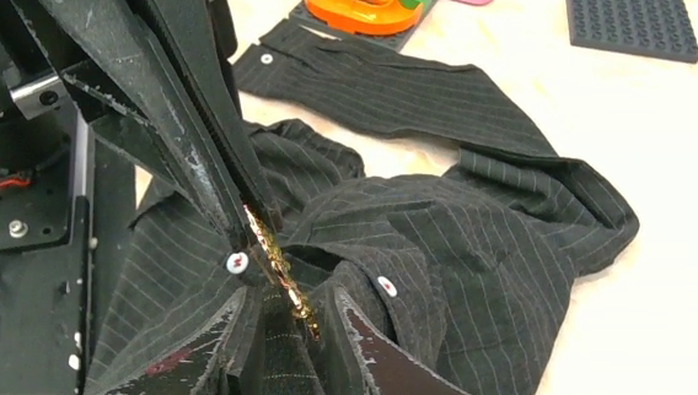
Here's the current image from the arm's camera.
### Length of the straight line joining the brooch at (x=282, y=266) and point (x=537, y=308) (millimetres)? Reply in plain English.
The direct distance between the brooch at (x=282, y=266) and point (x=537, y=308) works out to 240 mm.

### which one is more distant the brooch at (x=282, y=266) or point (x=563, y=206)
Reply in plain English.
Of the brooch at (x=282, y=266) and point (x=563, y=206), the one with the larger depth is point (x=563, y=206).

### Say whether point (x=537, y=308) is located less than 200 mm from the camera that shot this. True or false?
False

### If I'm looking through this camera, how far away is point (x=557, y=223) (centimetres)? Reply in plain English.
From the viewpoint of this photo, point (x=557, y=223) is 39.5 cm away.

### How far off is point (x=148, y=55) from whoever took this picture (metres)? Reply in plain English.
In this image, the depth of point (x=148, y=55) is roughly 0.128 m.

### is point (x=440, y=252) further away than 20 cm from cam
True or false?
True

